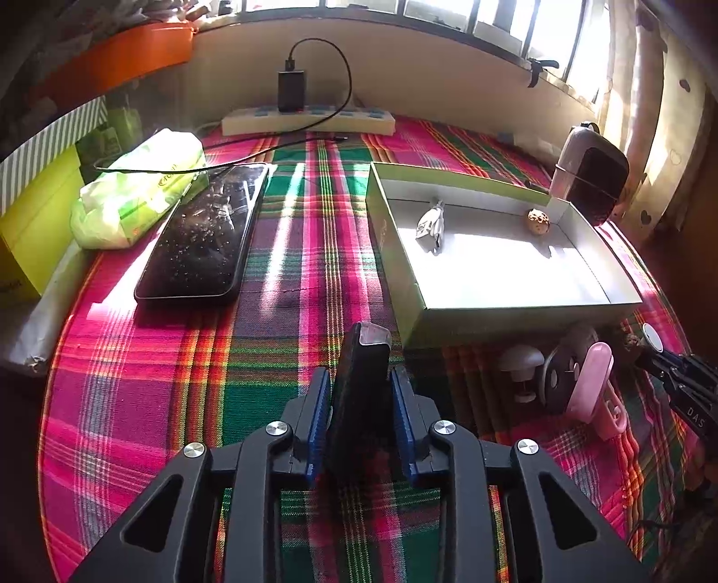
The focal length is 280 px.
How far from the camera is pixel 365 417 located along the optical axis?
98 millimetres

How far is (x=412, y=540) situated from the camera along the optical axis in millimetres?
87

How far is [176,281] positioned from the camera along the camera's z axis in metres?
0.14

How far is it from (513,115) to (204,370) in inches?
27.16

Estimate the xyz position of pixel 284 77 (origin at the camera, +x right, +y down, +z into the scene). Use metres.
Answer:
(-0.105, -0.319, 0.281)

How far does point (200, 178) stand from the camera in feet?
0.69

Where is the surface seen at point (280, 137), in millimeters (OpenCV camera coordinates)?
(-107, -230, 317)

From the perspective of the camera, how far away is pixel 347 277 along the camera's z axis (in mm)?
170

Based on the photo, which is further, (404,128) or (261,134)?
(404,128)

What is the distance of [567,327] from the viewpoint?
152 millimetres

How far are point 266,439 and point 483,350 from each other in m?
0.13

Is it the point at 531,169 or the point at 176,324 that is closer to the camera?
the point at 176,324

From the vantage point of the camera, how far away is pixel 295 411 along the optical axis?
0.281 ft

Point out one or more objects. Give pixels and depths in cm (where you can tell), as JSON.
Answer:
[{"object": "white cable", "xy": [431, 224]}, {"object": "open cardboard box", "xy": [516, 314], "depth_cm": 12.6}, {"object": "black phone", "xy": [207, 233], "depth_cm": 16.8}, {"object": "green packet", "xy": [139, 193], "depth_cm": 15.7}, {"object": "walnut", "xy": [537, 221], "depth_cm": 21.8}, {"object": "power strip", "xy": [308, 117], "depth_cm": 32.0}]

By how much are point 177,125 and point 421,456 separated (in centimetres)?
56.5

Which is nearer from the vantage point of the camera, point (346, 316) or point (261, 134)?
point (346, 316)

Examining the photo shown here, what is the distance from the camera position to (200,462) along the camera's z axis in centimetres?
5.7

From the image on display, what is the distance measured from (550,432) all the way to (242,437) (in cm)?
16.6
